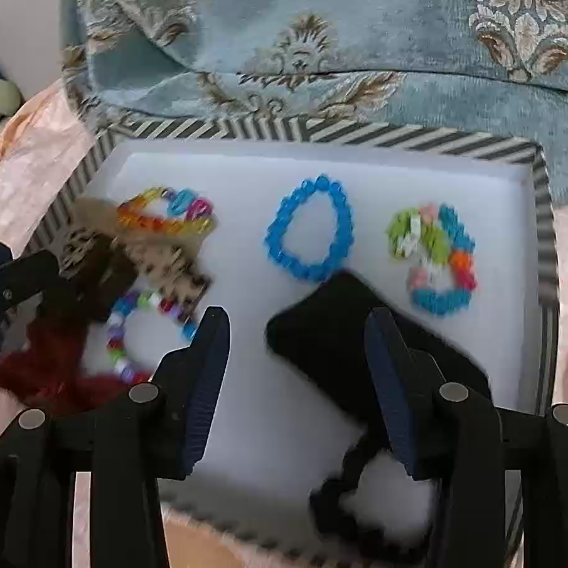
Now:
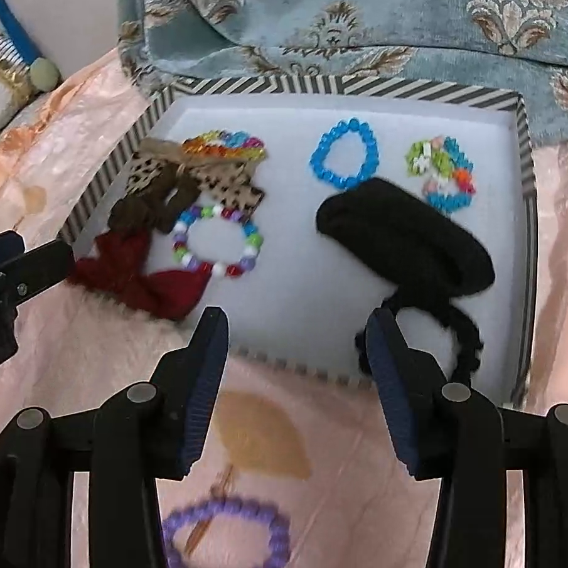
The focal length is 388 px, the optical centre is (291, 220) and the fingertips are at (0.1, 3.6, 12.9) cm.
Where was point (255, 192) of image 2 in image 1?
[196, 283]
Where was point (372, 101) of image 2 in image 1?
[347, 151]
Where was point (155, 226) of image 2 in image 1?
[90, 314]
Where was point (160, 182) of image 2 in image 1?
[94, 257]
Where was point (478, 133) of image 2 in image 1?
[482, 195]
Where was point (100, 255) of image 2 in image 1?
[32, 350]
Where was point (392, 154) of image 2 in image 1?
[370, 228]
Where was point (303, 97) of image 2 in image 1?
[261, 145]
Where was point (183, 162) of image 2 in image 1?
[117, 235]
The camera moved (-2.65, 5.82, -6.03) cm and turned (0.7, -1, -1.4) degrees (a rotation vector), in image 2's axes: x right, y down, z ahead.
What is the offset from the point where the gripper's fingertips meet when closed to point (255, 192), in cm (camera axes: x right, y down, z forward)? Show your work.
Match in image 1: (196, 283)
Lens distortion: small
With the camera's turn undone = (196, 283) rotated by (-0.7, 1, 1.4) degrees = (201, 285)
Disparity in y = 285 - 192 = 93 px
Pixels from centre = 285 - 220 = 65 px
Depth = (focal length × move down - pixels from centre × move ahead) / disparity = (388 × 5.82 - 65 × (-6.03)) / 93 = (2258.16 - (-391.95)) / 93 = 2650.11 / 93 = 28.5 cm
Right of the camera = (x - centre x) × depth / focal length = (255 - 291) × 28.5 / 388 = -2.6 cm
Down from the camera = (y - centre y) × depth / focal length = (192 - 220) × 28.5 / 388 = -2.1 cm
Offset = (right, down, depth) - fingertips = (-2.6, -2.1, 28.5) - (0.1, 3.6, 12.9) = (-2.7, -5.7, 15.6) cm
Between the fingers? no
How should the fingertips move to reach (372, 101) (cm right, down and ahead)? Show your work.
Match in image 1: (347, 151)
Lens distortion: too large to triangulate
Depth ≈ 31.0 cm
Right of the camera ≈ 6.8 cm
Down from the camera ≈ -10.0 cm
Offset = (right, down, depth) - fingertips = (6.8, -10.0, 31.0) - (0.1, 3.6, 12.9) = (6.7, -13.6, 18.1) cm
Between the fingers? no
